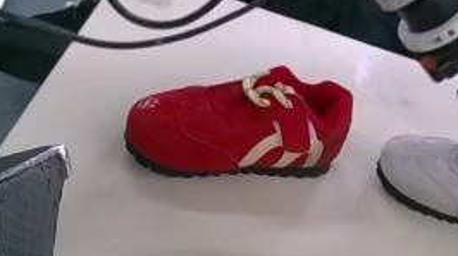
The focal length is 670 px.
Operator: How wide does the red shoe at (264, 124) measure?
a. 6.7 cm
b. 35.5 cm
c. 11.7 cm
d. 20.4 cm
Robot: a
